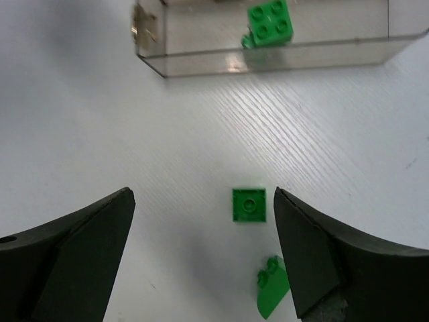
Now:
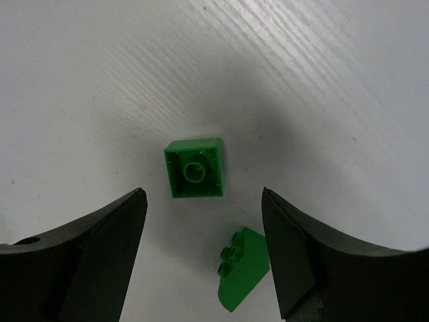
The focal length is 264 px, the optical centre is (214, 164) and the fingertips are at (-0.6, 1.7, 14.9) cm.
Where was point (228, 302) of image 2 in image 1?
[264, 310]
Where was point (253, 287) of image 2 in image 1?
[284, 295]
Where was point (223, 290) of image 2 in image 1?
[261, 297]
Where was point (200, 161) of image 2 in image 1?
[253, 198]
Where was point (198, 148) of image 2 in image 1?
[254, 189]
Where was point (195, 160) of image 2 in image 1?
[250, 197]
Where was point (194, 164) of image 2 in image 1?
[249, 199]
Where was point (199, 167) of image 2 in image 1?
[252, 202]
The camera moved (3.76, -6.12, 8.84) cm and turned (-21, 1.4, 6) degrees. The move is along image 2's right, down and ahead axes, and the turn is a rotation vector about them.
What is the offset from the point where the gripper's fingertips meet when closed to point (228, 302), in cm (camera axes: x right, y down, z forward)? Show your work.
Same point in image 1: (264, 310)
Lens distortion: small
Corrected for the turn = (264, 310) rotated by (21, -1.4, -6) degrees = (261, 196)
Parallax in y = 196 - 302 = -106 px
Pixels from centre = 196 - 164 = 32 px
Depth = (focal length × move down - pixels from centre × move ahead) / parallax = (264 × (-6.12) - 32 × 8.84) / (-106) = (-1615.68 - 282.88) / (-106) = -1898.56 / (-106) = 17.9 cm
Right of the camera ≈ 0.9 cm
Down from the camera ≈ 9.5 cm
Offset = (right, down, depth) - fingertips = (0.9, 9.5, 17.9) - (-0.6, 1.7, 14.9) = (1.5, 7.8, 3.0) cm
Is that point where the fingertips would close? no
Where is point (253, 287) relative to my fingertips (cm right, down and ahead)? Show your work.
Same point in image 1: (284, 295)
Lens distortion: small
Corrected for the turn = (284, 295) rotated by (21, -1.4, -6) degrees = (278, 182)
Parallax in y = 182 - 287 = -105 px
Pixels from centre = 182 - 164 = 18 px
Depth = (focal length × move down - pixels from centre × move ahead) / parallax = (264 × (-6.12) - 18 × 8.84) / (-105) = (-1615.68 - 159.12) / (-105) = -1774.8 / (-105) = 16.9 cm
Right of the camera = (x - centre x) × depth / focal length = (253 - 214) × 16.9 / 264 = 2.5 cm
Down from the camera = (y - centre y) × depth / focal length = (287 - 164) × 16.9 / 264 = 7.9 cm
Offset = (right, down, depth) - fingertips = (2.5, 7.9, 16.9) - (-0.6, 1.7, 14.9) = (3.1, 6.2, 2.0) cm
Is that point where the fingertips would close? no
